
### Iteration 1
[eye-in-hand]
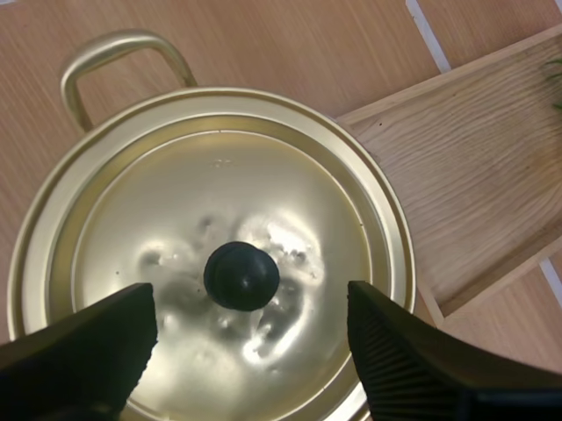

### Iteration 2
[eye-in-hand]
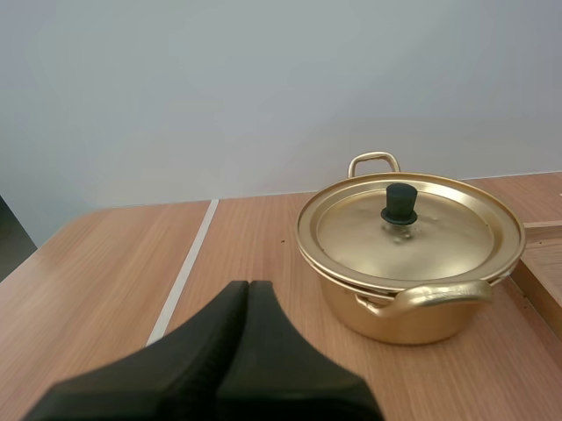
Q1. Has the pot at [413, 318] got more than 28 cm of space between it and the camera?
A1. no

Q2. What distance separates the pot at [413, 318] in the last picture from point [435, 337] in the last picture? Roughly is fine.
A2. 4 cm

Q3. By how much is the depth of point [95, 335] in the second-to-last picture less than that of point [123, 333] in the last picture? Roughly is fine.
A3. 22 cm

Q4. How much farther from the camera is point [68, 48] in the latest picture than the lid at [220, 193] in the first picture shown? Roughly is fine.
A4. 25 cm

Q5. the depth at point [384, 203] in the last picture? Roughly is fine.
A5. 30 cm

